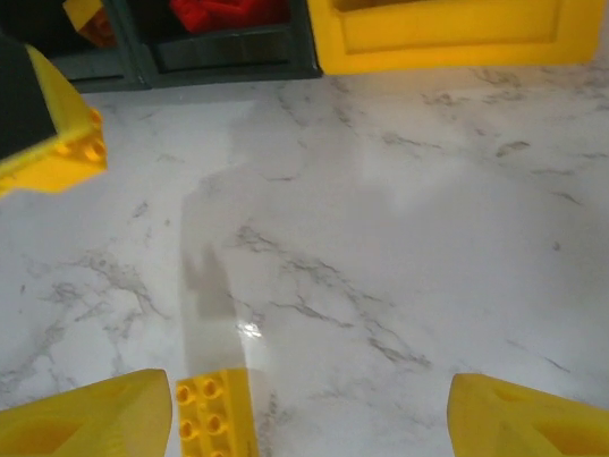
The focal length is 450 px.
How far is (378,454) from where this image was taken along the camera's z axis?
19.7cm

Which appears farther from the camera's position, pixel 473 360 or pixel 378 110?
pixel 378 110

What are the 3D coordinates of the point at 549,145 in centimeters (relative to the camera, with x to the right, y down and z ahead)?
(11.1, -3.8, 19.9)

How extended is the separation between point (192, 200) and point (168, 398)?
0.20 m

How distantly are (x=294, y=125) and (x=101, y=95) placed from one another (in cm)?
17.8

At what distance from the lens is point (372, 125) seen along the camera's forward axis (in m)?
0.24

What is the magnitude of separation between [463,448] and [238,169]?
0.697 feet

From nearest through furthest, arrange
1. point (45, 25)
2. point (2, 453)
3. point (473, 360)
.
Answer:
point (2, 453) → point (473, 360) → point (45, 25)

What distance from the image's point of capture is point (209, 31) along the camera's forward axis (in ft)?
0.80

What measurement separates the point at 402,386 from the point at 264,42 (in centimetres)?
18.1

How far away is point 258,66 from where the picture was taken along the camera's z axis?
0.24 m

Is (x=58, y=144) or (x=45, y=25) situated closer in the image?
(x=58, y=144)

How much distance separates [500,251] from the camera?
197 mm

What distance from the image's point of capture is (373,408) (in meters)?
0.20

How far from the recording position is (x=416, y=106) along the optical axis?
0.760 ft

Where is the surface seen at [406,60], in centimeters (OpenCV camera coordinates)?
(4.7, -7.7, 20.3)

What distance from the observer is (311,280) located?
0.23 m

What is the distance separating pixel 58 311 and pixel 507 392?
0.999 feet

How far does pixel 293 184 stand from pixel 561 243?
136 millimetres

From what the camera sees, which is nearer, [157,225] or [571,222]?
[571,222]

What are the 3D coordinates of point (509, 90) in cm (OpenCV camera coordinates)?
(9.9, -6.7, 21.3)

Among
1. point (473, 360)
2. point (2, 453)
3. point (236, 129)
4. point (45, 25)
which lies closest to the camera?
point (2, 453)

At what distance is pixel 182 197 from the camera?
283 mm
